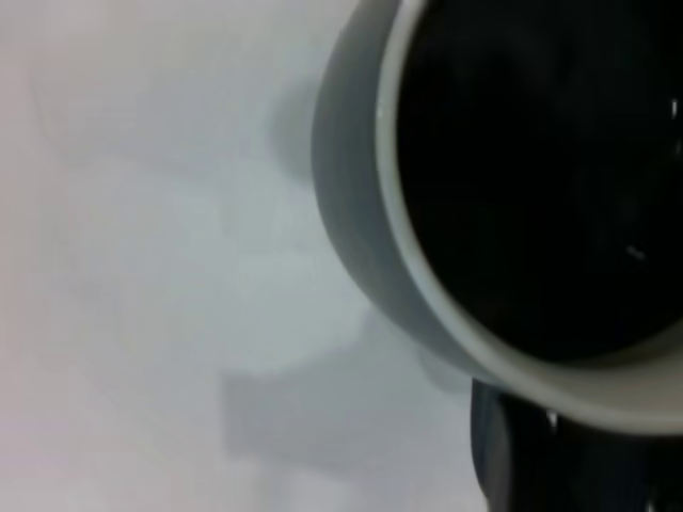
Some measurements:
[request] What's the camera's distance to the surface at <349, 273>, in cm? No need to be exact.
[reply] 19cm.
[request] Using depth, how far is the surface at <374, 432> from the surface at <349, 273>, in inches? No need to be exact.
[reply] 2in.
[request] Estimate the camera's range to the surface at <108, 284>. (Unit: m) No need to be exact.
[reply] 0.19m.
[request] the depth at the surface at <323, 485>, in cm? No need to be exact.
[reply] 20cm.
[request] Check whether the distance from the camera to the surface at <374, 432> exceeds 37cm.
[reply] No.
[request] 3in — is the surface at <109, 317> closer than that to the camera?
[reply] No.
